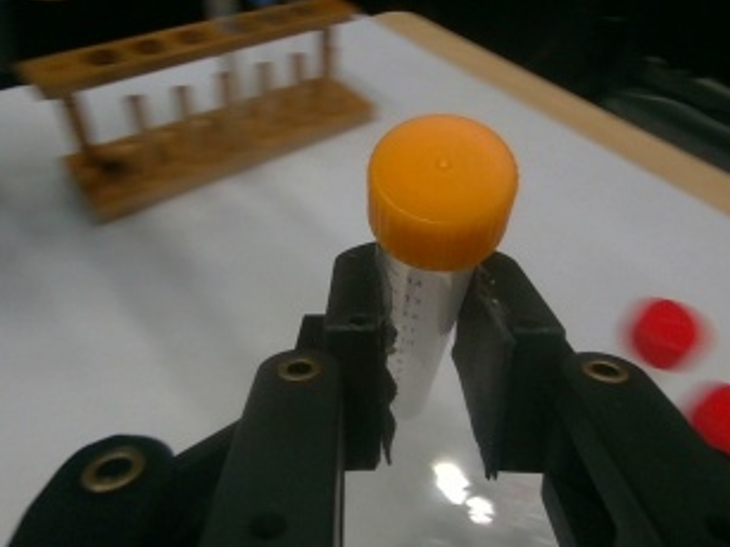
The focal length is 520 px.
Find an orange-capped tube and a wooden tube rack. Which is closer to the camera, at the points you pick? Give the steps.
Orange-capped tube: at (443, 170), depth ≈ 5.6 cm
Wooden tube rack: at (131, 172), depth ≈ 35.7 cm
Compare the depths: 5.6 < 35.7
Answer: orange-capped tube
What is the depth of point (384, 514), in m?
0.231
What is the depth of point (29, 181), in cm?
36.4
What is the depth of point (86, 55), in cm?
32.5
